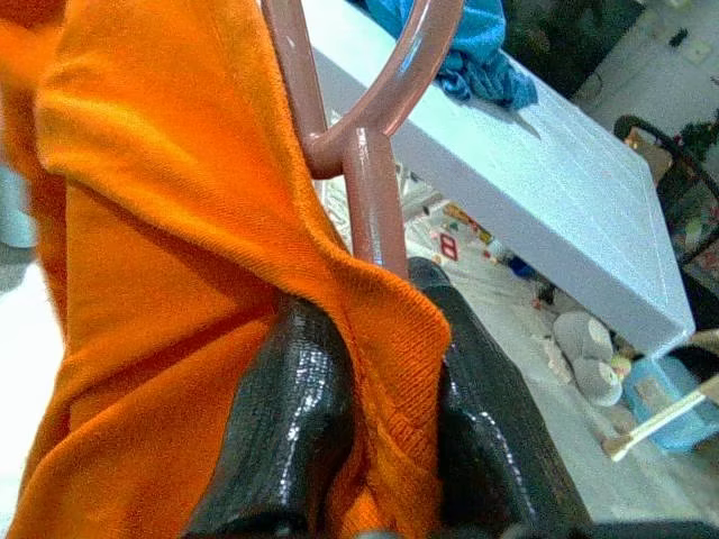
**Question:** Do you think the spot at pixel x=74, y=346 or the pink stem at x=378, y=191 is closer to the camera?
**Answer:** pink stem at x=378, y=191

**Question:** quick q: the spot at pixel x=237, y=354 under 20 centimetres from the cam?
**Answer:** yes

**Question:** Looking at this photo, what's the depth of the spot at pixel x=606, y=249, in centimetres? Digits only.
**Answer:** 45.0

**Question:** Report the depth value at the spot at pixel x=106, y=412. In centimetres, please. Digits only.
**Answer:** 9.5

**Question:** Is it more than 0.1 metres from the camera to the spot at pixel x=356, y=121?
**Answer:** no

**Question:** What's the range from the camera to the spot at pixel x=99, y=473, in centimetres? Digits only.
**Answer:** 9.3

